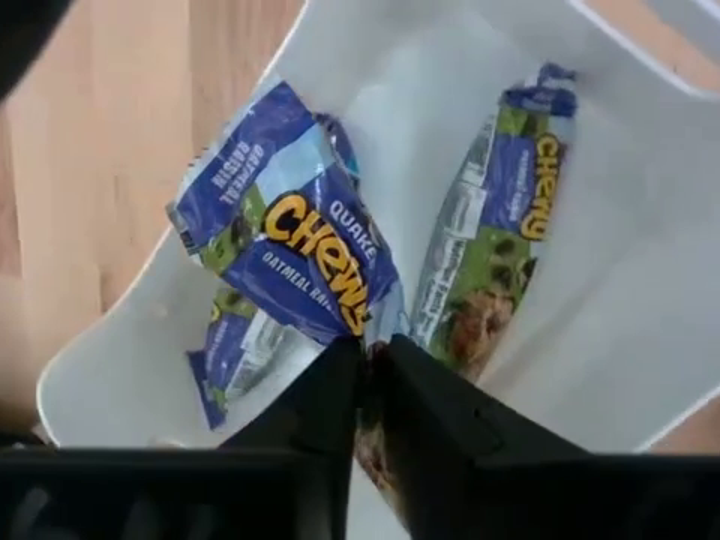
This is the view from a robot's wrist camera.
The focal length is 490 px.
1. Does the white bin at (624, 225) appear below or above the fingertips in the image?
above
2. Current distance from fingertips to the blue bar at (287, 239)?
3 cm
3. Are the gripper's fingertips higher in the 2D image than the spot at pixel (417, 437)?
yes
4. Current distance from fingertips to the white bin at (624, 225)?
13 cm
